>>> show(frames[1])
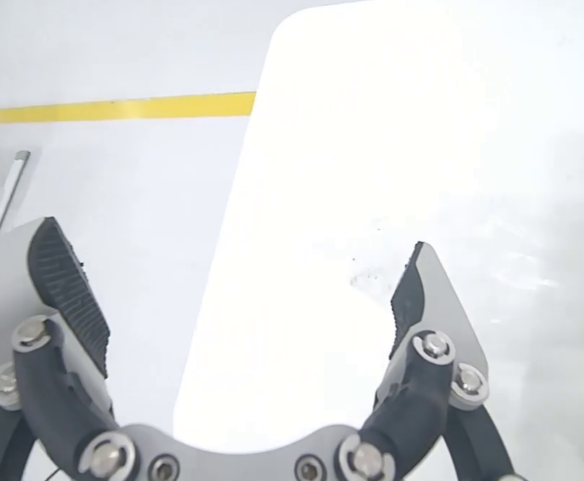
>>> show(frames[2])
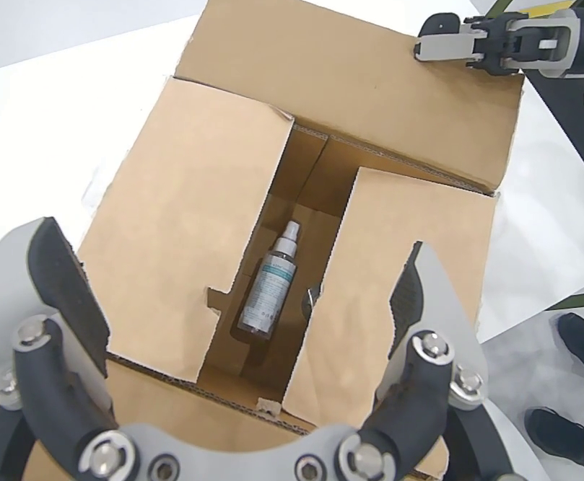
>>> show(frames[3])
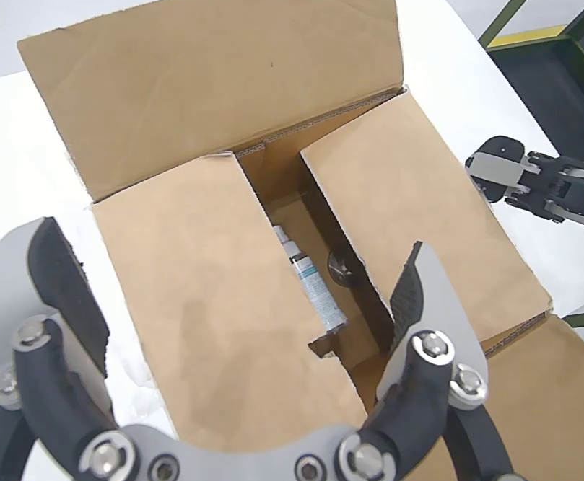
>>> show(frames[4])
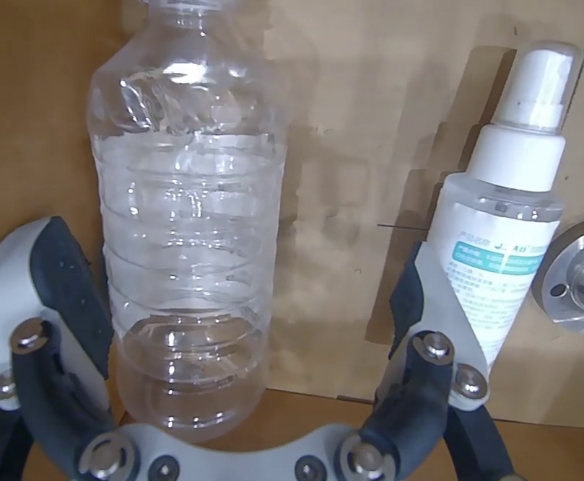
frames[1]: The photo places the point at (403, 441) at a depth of 68 mm.
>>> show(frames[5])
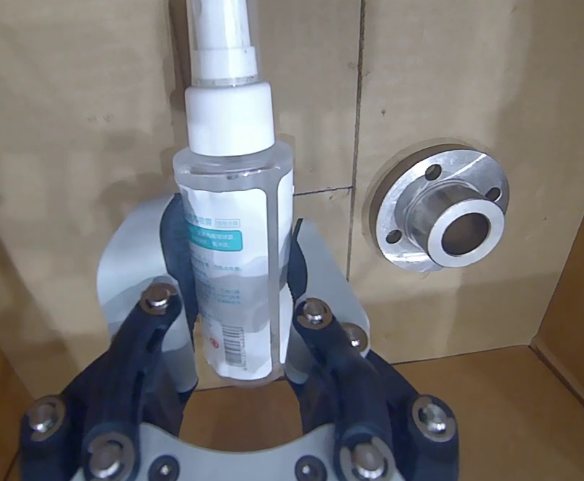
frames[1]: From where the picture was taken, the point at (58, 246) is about 91 mm away.
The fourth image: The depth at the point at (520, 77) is 121 mm.
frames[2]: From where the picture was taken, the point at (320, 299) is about 294 mm away.
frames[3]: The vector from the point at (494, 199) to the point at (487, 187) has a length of 12 mm.
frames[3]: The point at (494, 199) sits 325 mm from the camera.
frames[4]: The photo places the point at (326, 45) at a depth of 131 mm.
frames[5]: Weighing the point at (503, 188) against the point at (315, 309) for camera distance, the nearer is the point at (315, 309).
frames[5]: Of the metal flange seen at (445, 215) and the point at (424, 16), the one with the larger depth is the metal flange seen at (445, 215).
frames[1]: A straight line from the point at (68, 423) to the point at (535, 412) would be 352 mm long.
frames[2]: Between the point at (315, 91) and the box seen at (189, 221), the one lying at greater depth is the point at (315, 91).
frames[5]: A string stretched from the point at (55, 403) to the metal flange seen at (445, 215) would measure 149 mm.
